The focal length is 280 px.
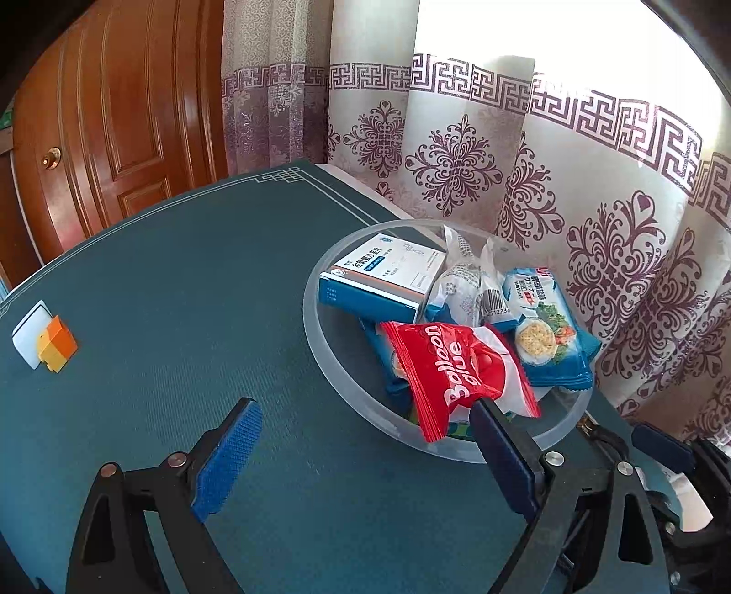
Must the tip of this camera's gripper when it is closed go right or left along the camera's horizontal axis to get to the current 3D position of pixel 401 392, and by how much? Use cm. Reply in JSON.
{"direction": "right", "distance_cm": 1.9}

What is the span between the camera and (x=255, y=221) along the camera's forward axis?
308mm

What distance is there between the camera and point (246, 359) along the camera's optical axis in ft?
0.602

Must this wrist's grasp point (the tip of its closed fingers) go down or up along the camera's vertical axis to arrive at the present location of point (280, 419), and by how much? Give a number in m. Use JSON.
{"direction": "down", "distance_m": 0.025}

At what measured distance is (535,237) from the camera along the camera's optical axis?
0.240 metres

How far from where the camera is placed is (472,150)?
298mm

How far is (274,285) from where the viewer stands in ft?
0.771

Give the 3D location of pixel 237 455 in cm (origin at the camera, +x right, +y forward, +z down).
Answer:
(-4.9, 8.9, 5.1)

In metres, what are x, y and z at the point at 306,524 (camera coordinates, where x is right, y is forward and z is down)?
(-0.032, 0.117, 0.107)

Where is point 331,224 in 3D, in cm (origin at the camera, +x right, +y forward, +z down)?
(-4.2, 31.0, -11.2)

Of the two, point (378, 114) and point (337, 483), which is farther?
point (378, 114)

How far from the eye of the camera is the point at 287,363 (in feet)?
0.605

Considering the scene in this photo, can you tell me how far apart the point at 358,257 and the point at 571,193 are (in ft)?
0.671

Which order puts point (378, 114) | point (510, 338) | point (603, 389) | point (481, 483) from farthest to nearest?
point (378, 114)
point (603, 389)
point (510, 338)
point (481, 483)

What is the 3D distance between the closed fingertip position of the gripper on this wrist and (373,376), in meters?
0.047

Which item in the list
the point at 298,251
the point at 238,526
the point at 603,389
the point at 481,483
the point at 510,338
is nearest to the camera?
the point at 238,526

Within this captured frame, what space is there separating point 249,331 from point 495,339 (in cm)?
16.9

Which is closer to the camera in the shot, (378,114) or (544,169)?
(544,169)

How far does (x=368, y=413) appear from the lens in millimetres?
132

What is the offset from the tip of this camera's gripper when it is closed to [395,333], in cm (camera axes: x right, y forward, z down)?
(1.4, 0.6, -2.9)

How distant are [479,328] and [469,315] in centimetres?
2.3

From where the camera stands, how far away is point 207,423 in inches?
5.83

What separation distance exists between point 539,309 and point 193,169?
1001 millimetres

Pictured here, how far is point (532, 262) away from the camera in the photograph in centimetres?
23.7

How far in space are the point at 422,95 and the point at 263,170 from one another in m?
0.322

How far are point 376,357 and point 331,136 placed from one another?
43.0 cm

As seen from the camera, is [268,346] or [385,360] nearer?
[385,360]
